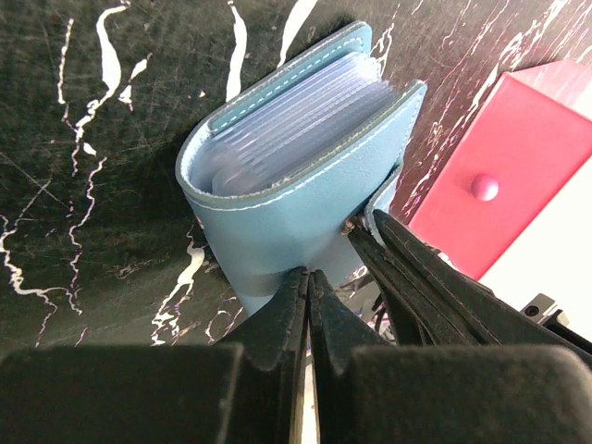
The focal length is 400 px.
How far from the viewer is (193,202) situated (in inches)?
3.80

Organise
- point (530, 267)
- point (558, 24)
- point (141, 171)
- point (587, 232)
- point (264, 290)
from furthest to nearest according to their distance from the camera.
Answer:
1. point (530, 267)
2. point (587, 232)
3. point (558, 24)
4. point (264, 290)
5. point (141, 171)

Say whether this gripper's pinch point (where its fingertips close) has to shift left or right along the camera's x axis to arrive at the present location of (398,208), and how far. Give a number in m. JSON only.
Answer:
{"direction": "right", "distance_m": 0.073}

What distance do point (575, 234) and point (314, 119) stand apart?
0.759 metres

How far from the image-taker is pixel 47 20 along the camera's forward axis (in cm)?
6.5

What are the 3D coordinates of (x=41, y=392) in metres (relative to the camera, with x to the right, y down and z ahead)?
(-0.020, 0.013, 0.031)

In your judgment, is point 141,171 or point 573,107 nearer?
point 141,171

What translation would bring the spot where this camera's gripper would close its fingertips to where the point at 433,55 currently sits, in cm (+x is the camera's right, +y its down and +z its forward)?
(5.5, -9.1, 2.1)

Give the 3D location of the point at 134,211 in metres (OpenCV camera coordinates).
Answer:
(-0.042, -0.003, 0.107)

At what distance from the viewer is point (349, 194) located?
124 millimetres

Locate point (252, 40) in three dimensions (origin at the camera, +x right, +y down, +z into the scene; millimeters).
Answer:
(-11, -44, 97)

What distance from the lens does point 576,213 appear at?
67.9cm

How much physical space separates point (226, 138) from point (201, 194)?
19mm

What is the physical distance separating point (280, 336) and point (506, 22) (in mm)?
212

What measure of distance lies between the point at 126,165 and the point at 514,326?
12.0 cm

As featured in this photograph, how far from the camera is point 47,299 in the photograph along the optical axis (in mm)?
106

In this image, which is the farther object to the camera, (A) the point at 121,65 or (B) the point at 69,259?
(B) the point at 69,259

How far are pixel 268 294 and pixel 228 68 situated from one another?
83mm

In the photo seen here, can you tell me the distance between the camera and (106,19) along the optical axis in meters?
0.071

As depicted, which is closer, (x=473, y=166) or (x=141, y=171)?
(x=141, y=171)

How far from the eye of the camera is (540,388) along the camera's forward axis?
30mm

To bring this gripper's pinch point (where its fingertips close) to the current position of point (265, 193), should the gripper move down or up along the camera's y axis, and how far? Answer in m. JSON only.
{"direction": "up", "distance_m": 0.026}

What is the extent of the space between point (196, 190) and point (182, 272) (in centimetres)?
5.7

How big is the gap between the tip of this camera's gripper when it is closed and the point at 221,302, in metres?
0.053

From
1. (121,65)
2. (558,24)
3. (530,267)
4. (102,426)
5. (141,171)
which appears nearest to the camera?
(102,426)

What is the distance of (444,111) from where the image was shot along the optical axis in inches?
8.98

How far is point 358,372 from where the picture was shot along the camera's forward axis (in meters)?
0.032
